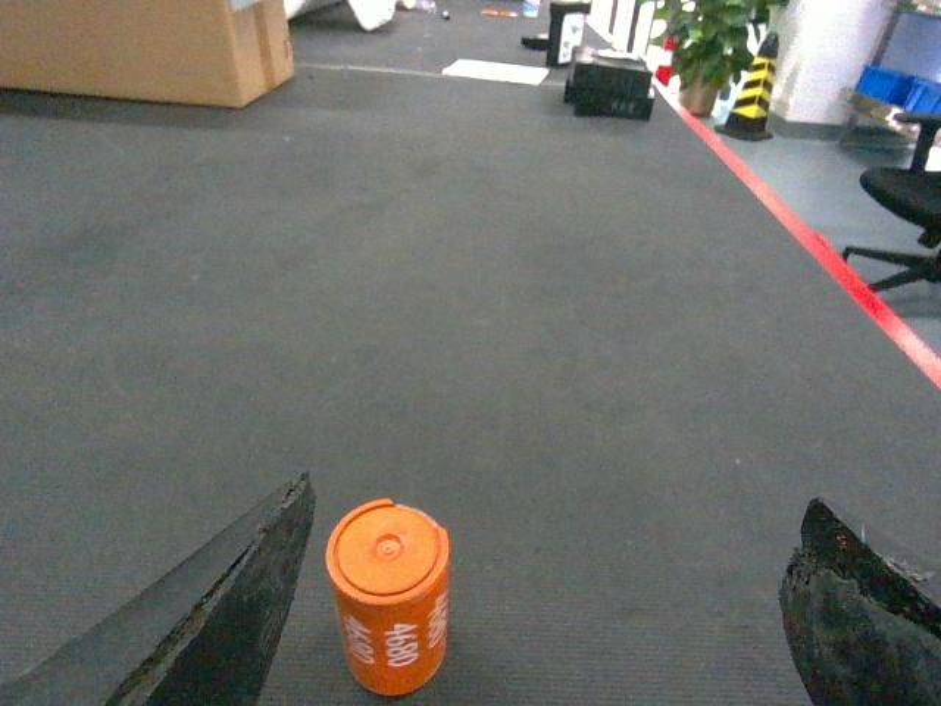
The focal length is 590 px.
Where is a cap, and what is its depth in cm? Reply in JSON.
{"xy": [390, 596], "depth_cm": 20.6}
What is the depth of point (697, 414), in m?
0.418
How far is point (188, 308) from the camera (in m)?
0.483
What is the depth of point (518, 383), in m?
0.431
